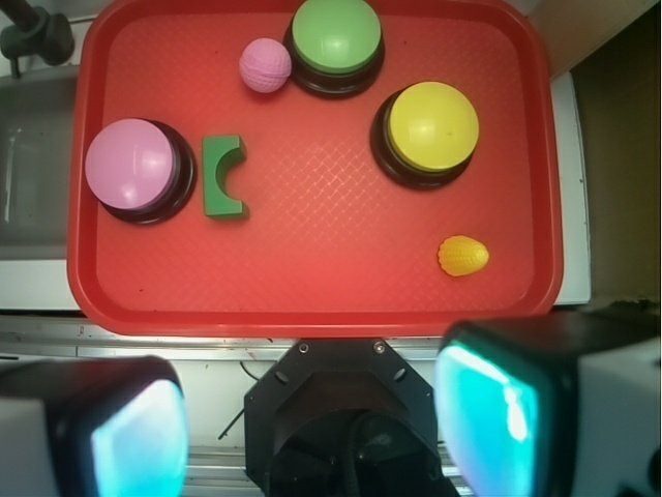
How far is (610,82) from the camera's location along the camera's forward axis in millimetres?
281

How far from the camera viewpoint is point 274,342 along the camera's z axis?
0.289 meters

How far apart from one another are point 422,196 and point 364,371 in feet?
0.504

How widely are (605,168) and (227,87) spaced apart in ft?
1.161

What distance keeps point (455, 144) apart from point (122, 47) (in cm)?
29.9

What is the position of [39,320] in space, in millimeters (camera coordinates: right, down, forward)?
(-245, 60, 287)

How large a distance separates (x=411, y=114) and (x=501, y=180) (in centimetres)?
11.1

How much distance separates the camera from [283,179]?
28.8 cm

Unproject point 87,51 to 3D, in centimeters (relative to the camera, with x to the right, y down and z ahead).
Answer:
(-19.7, -17.5, 27.4)

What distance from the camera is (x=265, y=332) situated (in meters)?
0.268

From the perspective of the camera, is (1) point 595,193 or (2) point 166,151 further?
(1) point 595,193

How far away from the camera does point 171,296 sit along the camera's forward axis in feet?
0.917

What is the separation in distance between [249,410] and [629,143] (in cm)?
39.0

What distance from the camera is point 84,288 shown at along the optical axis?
0.264m

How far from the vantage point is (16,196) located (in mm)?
291

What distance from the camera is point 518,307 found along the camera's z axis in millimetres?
288

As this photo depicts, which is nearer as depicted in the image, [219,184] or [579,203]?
[219,184]

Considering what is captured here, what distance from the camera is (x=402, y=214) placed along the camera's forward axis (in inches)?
11.47

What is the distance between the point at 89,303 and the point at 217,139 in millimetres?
165

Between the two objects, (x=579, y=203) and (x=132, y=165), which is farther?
(x=579, y=203)

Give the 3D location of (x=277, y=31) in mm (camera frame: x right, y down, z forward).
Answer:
(-33, -198, 295)
